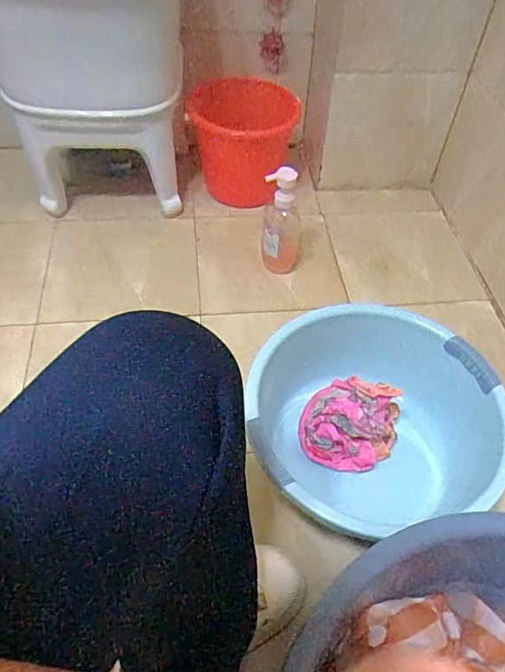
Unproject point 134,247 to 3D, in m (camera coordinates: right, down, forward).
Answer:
(-0.246, -0.183, 1.056)

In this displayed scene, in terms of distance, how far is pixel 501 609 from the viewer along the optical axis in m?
0.569

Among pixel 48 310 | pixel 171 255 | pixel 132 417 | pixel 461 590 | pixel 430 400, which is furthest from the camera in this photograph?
pixel 171 255

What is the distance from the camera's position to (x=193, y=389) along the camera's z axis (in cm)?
35.7

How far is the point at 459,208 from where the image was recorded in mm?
1208

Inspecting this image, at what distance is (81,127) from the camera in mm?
948

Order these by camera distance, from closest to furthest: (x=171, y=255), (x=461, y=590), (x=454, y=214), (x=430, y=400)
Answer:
(x=461, y=590) < (x=430, y=400) < (x=171, y=255) < (x=454, y=214)

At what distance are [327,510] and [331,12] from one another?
101.8 cm

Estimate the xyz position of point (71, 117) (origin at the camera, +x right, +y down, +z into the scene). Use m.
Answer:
(-0.323, -0.391, 0.922)

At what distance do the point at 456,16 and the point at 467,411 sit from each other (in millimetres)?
818

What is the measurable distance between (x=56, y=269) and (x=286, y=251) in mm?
448

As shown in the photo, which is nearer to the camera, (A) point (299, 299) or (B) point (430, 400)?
(B) point (430, 400)

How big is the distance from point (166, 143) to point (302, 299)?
16.96 inches

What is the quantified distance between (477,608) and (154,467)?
0.462 meters

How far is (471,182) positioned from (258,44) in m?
0.589

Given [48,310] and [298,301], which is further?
[298,301]

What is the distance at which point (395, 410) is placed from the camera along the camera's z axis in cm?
78.6

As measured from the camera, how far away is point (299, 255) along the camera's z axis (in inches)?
40.81

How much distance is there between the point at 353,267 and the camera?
109.0 cm

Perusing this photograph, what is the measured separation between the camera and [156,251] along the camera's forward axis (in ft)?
3.390

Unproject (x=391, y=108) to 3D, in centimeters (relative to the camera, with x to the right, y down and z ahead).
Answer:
(31.5, -51.1, 112.8)

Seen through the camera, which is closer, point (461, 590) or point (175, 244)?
point (461, 590)

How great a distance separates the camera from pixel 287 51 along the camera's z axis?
45.36 inches
